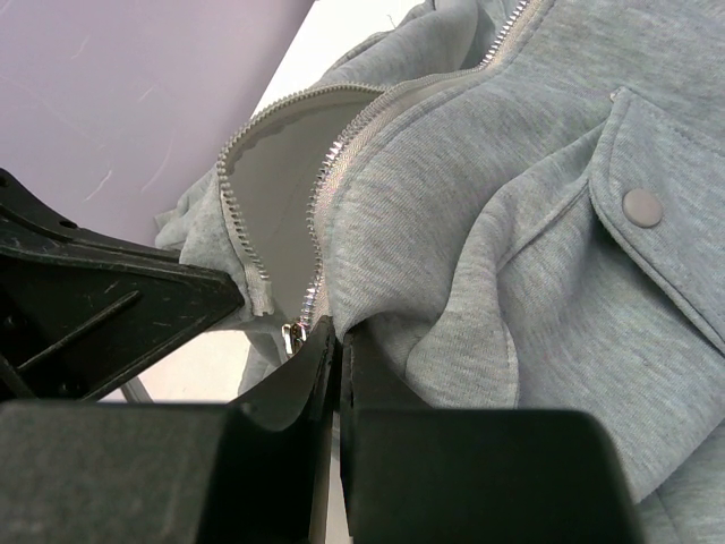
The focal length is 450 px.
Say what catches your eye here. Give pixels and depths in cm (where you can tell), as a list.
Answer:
- zipper (324, 204): 13.9 cm
- slider (298, 332)

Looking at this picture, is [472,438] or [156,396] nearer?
[472,438]

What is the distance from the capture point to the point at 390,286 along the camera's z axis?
131 millimetres

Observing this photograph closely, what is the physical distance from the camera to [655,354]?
5.75 inches

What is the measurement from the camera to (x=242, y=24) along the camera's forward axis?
721 mm

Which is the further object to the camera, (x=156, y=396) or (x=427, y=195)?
(x=156, y=396)

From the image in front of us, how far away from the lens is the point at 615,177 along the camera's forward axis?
0.157m

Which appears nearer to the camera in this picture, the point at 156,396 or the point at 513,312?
the point at 513,312

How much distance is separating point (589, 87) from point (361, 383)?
0.168 m

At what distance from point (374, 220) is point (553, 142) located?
86 mm

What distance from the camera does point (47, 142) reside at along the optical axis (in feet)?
1.987

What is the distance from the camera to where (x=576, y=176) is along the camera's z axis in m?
0.162

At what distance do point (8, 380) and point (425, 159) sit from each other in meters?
0.159

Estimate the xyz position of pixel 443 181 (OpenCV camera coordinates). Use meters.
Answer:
(0.026, -0.032, 0.145)

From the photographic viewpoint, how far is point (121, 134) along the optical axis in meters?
0.659

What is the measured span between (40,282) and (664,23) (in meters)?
0.258

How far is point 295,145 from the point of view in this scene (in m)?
0.163

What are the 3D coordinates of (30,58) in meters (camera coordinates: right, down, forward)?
(-0.433, -0.287, 0.571)
